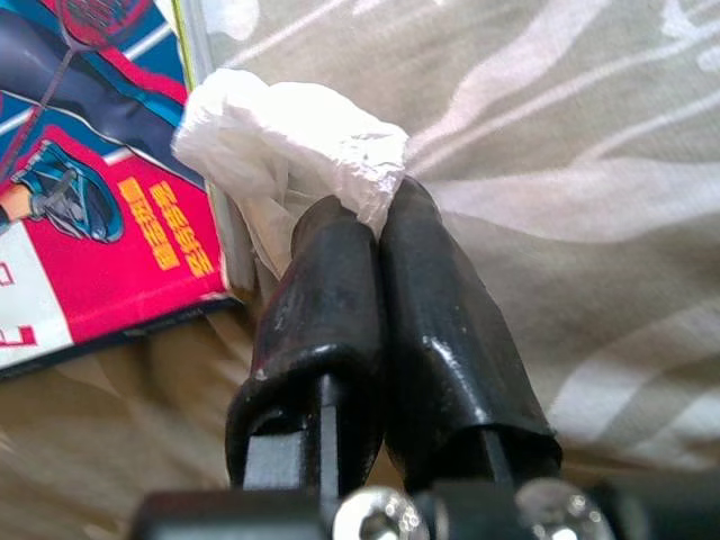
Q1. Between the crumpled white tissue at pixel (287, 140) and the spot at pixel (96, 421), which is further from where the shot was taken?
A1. spot at pixel (96, 421)

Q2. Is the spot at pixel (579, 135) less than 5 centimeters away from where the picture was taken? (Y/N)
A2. N.

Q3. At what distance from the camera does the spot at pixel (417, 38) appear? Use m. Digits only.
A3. 0.098

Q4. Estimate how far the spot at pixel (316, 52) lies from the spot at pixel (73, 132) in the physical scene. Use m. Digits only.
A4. 0.074

